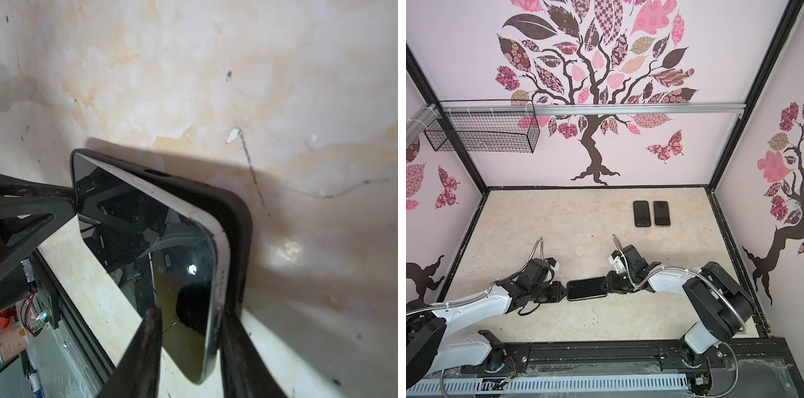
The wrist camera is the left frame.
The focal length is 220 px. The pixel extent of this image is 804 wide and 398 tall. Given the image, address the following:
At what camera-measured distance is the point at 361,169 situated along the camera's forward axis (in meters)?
0.066

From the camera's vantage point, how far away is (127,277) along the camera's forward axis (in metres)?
0.135

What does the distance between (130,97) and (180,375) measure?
0.167 metres

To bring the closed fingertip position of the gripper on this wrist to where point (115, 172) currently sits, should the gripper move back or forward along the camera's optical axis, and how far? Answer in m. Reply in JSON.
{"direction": "forward", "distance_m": 0.023}

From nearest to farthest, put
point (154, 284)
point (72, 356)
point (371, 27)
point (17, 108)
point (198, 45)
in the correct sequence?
1. point (371, 27)
2. point (198, 45)
3. point (154, 284)
4. point (17, 108)
5. point (72, 356)

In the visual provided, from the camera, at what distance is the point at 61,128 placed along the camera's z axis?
0.194 metres

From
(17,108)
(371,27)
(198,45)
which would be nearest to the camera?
(371,27)

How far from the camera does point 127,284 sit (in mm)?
136

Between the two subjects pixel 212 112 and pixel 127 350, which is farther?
pixel 212 112

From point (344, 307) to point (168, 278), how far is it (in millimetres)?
66

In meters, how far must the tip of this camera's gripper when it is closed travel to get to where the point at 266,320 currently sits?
0.034

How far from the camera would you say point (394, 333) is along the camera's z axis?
0.070m

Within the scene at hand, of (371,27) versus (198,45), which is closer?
(371,27)

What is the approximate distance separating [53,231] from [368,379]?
201 mm

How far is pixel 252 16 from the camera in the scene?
0.242 feet

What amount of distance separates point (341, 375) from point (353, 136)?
0.077m

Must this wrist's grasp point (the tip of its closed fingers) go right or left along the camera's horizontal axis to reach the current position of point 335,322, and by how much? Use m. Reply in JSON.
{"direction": "right", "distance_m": 0.052}

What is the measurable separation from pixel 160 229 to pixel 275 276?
51 millimetres

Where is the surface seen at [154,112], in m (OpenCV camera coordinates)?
(-0.023, -0.043, 0.113)

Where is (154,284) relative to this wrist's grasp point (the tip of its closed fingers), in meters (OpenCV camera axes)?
(-0.017, -0.006, 0.016)

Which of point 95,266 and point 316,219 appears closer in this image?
point 316,219

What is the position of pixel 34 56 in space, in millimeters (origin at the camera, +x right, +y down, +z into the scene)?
(-157, -128, 200)

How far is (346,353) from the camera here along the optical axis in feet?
0.263

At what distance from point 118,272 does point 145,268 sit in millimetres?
37

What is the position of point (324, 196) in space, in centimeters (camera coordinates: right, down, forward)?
(4.0, -0.1, 7.3)

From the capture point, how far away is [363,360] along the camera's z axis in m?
0.077

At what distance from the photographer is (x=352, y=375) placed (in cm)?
8.1
